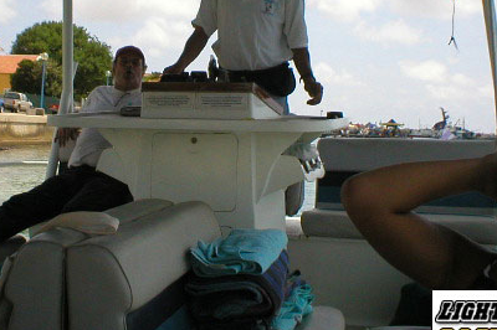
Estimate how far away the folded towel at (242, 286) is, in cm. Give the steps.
Edges: (183, 288), (288, 286)
Actual size ~ 27.5 cm
Size in the image = sqrt((288 - 183)**2 + (288 - 286)**2) = 105 px
Focal length ~ 710 px
Depth = focal length * actual size / size in the image = 710 * 27.5 / 105 = 186.0 cm
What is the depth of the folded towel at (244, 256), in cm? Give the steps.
Edges: (187, 255), (286, 250)
Actual size ~ 26.8 cm
Size in the image = sqrt((286 - 187)**2 + (255 - 250)**2) = 99 px
Depth = focal length * actual size / size in the image = 710 * 26.8 / 99 = 192.2 cm
